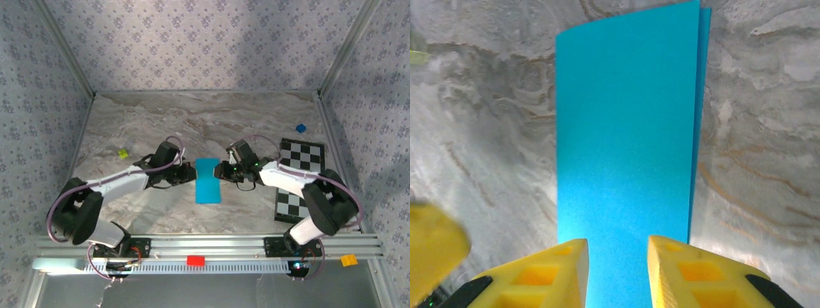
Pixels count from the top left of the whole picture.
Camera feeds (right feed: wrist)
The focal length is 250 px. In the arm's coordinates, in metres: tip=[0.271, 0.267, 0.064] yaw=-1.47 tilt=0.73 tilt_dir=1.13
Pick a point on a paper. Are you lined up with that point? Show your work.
Paper: pixel (624, 129)
Spot straight below the gripper: (674, 213)
Offset right in the picture ≈ -0.030 m
Offset up in the picture ≈ 0.045 m
Picture right, in the arm's axes = (cos(yaw), sin(yaw)) = (cos(-1.47), sin(-1.47)) = (0.101, -0.995)
Picture up, in the arm's axes = (-sin(yaw), cos(yaw)) = (0.995, 0.101)
Move = offset right × picture right + offset up × picture up = -0.030 × (0.101, -0.995) + 0.045 × (0.995, 0.101) = (0.042, 0.034) m
Target = tip + move = (0.271, 0.267) + (0.042, 0.034) = (0.313, 0.301) m
Length of the move = √(0.042² + 0.034²) = 0.054 m
Lined up (within 0.02 m)? 0.054 ≥ 0.02, so no
